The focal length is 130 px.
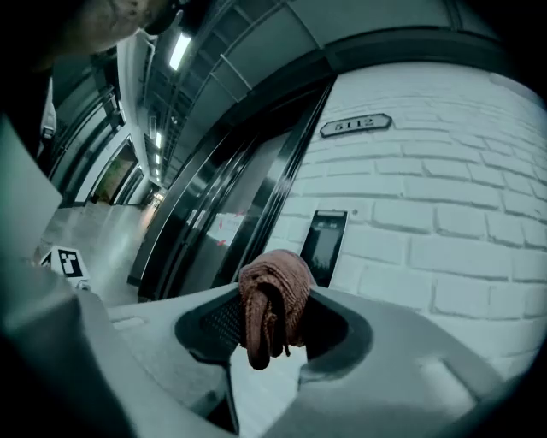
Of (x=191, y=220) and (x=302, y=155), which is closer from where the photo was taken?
(x=302, y=155)

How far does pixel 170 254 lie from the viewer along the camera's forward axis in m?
1.490

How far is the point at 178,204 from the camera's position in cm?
167.6

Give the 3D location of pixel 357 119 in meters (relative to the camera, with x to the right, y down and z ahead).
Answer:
(0.313, -0.379, 0.371)

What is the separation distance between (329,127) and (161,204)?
2.292 meters

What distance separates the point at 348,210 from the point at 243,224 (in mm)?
283

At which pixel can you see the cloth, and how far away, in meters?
[274,299], 0.070 meters

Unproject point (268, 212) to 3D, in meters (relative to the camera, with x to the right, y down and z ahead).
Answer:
(-0.018, -0.018, 0.359)

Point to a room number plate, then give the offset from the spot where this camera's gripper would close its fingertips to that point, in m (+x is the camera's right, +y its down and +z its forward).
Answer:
(355, 125), offset (0.297, -0.390, 0.255)

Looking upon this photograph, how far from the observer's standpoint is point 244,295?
0.242 ft

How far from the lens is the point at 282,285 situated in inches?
2.70

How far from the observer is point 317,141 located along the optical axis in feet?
1.462

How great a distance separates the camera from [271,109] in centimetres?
121.3

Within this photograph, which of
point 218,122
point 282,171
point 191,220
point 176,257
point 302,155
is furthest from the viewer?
point 218,122

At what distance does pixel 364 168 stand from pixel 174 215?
2178 millimetres

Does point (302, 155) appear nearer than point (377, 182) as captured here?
No

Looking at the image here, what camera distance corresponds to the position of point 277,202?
0.373 metres

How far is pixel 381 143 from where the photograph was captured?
0.918 feet

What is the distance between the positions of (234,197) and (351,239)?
97.3 centimetres
